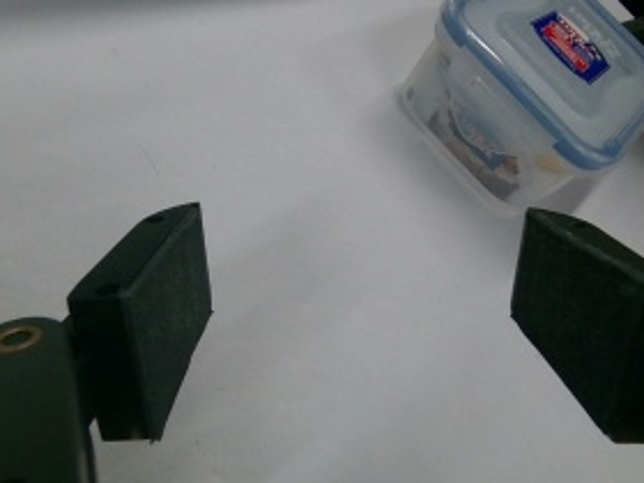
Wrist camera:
### How far does the spot at pixel [612, 399] sit from the spot at pixel [33, 120]? Use cm. No need to be exact. Reply in plain English.
The segment joining the spot at pixel [33, 120] and the spot at pixel [612, 399] has a length of 17 centimeters.

### What is the distance between the camera and the spot at pixel [642, 320]? Use cm. No need to be exact. Reply in plain English.
The estimated depth of the spot at pixel [642, 320] from the camera is 7 centimeters.

### distance camera the spot at pixel [233, 468]
Use cm. No need to be exact. Reply in plain English.
The spot at pixel [233, 468] lies at roughly 13 centimeters from the camera.

### By what amount is the spot at pixel [127, 465] deeper than the spot at pixel [26, 389]? Use cm. No need to be exact. Reply in plain English.
The front-to-back separation from the spot at pixel [26, 389] back to the spot at pixel [127, 465] is 6 centimeters.

### What's the camera depth reading for the spot at pixel [612, 399]? Use cm. No need to be exact. Reply in plain English.
In camera coordinates, the spot at pixel [612, 399] has a depth of 8 centimeters.

